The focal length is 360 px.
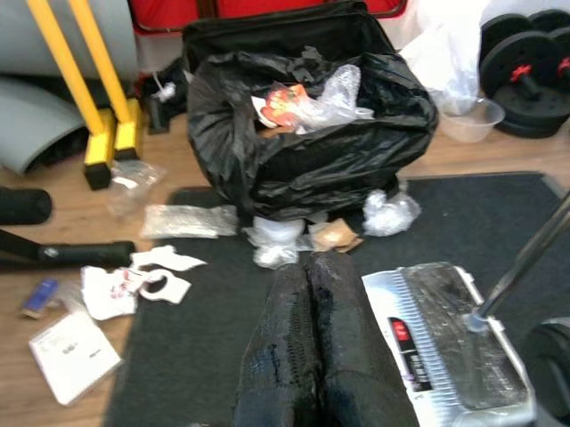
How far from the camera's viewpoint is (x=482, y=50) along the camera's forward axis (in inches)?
46.62

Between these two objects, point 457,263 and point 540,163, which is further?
point 540,163

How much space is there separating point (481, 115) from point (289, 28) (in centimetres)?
62.2

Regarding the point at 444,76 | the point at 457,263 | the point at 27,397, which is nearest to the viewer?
the point at 27,397

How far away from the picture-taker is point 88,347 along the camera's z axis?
611mm

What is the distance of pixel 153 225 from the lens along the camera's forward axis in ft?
2.633

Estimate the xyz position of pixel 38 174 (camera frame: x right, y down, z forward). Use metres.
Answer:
(-0.680, -0.108, 0.977)

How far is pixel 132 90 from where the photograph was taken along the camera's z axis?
1.180 metres

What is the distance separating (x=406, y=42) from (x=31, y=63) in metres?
1.156

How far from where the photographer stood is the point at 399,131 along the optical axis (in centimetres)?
73.0

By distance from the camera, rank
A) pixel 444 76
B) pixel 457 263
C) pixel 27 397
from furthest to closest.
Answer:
1. pixel 444 76
2. pixel 457 263
3. pixel 27 397

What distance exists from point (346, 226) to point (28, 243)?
2.042ft

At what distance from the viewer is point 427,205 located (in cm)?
83.8

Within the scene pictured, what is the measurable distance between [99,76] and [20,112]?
21.1 cm

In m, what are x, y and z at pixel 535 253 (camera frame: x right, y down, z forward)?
(0.298, 0.048, 0.436)

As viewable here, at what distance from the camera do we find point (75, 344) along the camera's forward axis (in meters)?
0.615

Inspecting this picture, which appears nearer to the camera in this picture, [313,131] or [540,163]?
[313,131]

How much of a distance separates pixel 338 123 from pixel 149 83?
2.507ft

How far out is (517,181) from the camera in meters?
0.890

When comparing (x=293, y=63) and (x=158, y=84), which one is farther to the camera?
(x=158, y=84)

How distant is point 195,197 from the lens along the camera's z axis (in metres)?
0.883

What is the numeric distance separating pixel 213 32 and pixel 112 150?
16.38 inches

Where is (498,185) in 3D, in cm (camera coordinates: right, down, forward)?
(51.2, -7.1, 88.4)
